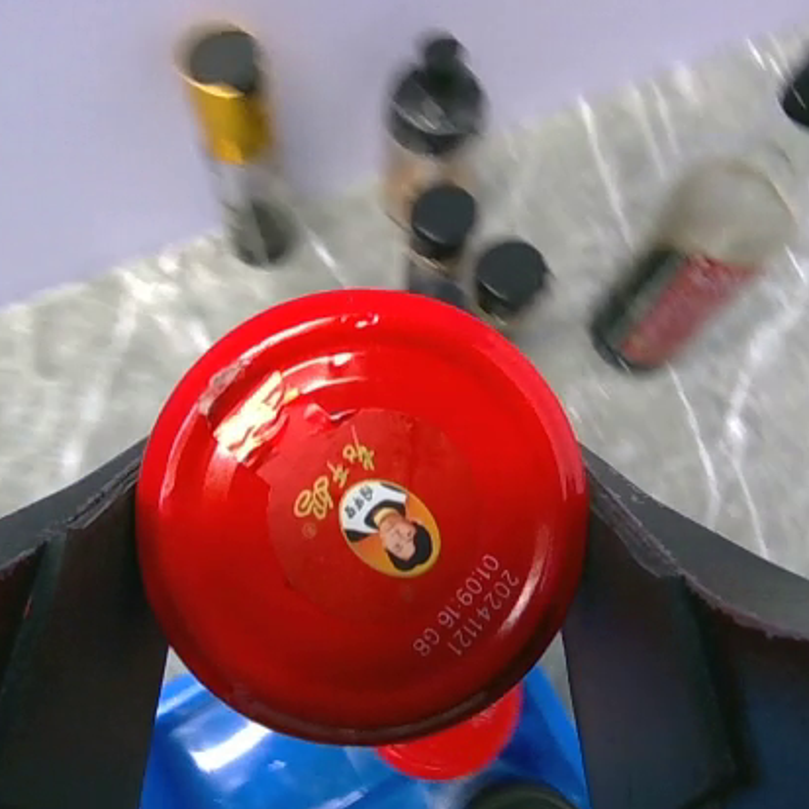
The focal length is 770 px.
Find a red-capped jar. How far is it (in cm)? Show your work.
Location: (363, 514)
Edge pixels: (362, 290), (362, 743)
Apparent span = 743 - 290 = 453 px
Real span: about 6.5 cm
Distance = focal length * real span / apparent span = 770 * 6.5 / 453 = 11.0 cm
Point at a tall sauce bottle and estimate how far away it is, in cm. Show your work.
Location: (729, 220)
Edge pixels: (698, 166), (781, 249)
Apparent span = sqrt((781 - 698)^2 + (249 - 166)^2) = 117 px
Real span: about 5.6 cm
Distance = focal length * real span / apparent span = 770 * 5.6 / 117 = 36.9 cm
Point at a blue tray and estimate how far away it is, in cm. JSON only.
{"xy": [220, 768], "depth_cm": 40.2}
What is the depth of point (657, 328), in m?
0.440
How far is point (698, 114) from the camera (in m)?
0.594
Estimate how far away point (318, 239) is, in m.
0.531
